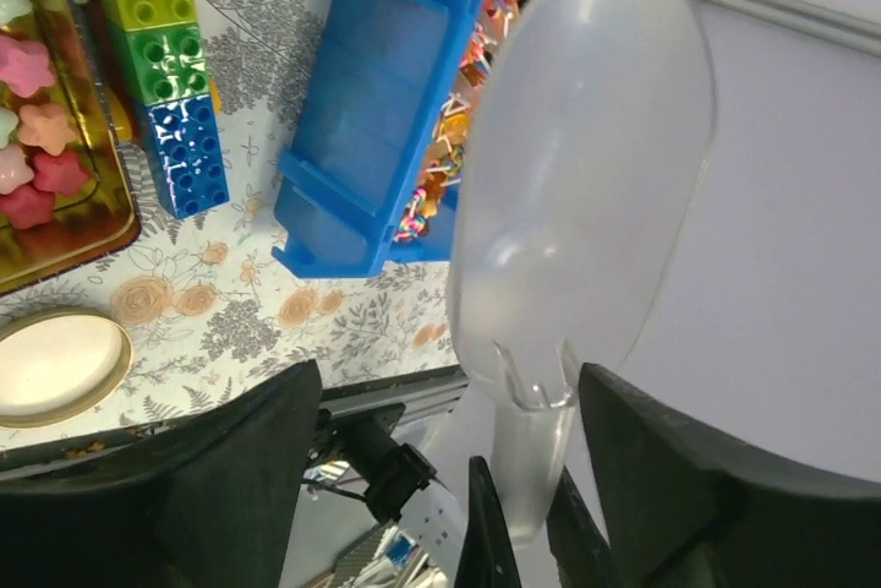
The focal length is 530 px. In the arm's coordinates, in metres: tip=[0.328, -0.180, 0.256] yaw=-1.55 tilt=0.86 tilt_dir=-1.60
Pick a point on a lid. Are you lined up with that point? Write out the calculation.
Lid: pixel (50, 364)
Spot straight below the gripper: (113, 112)
Error right in the image: about -0.094 m
Error up in the image: about -0.149 m
Image right, in the arm's axes = (cos(yaw), sin(yaw)) = (cos(-1.55), sin(-1.55)) = (0.021, -1.000)
Image up, in the arm's axes = (-sin(yaw), cos(yaw)) = (1.000, 0.021)
Move = error right * image right + error up * image up = -0.094 * (0.021, -1.000) + (-0.149) * (1.000, 0.021) = (-0.151, 0.091) m
New position = tip + move = (0.328, -0.180) + (-0.151, 0.091) = (0.177, -0.089) m
Length of the move = sqrt((-0.151)^2 + 0.091^2) = 0.176 m
Lined up (within 0.02 m)? 0.176 >= 0.02, so no
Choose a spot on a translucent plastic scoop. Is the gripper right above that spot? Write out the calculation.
Translucent plastic scoop: pixel (591, 134)
Spot straight below the gripper: (113, 112)
Error right in the image: about 0.039 m
Error up in the image: about 0.060 m, after correcting for the viewing angle (in raw pixels, the point is below the landing spot)
Image right, in the arm's axes = (cos(yaw), sin(yaw)) = (cos(-1.55), sin(-1.55)) = (0.021, -1.000)
Image up, in the arm's axes = (-sin(yaw), cos(yaw)) = (1.000, 0.021)
Move = error right * image right + error up * image up = 0.039 * (0.021, -1.000) + 0.060 * (1.000, 0.021) = (0.061, -0.038) m
New position = tip + move = (0.328, -0.180) + (0.061, -0.038) = (0.389, -0.218) m
Length of the move = sqrt(0.061^2 + (-0.038)^2) = 0.072 m
Lined up (within 0.02 m)? 0.072 >= 0.02, so no
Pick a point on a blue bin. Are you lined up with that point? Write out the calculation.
Blue bin: pixel (393, 43)
Spot straight below the gripper: (113, 112)
Error right in the image: about 0.152 m
Error up in the image: about -0.020 m, after correcting for the viewing angle (in raw pixels, the point is above the landing spot)
Image right, in the arm's axes = (cos(yaw), sin(yaw)) = (cos(-1.55), sin(-1.55)) = (0.021, -1.000)
Image up, in the arm's axes = (-sin(yaw), cos(yaw)) = (1.000, 0.021)
Move = error right * image right + error up * image up = 0.152 * (0.021, -1.000) + (-0.020) * (1.000, 0.021) = (-0.017, -0.152) m
New position = tip + move = (0.328, -0.180) + (-0.017, -0.152) = (0.311, -0.332) m
Length of the move = sqrt((-0.017)^2 + (-0.152)^2) = 0.153 m
Lined up (within 0.02 m)? 0.153 >= 0.02, so no
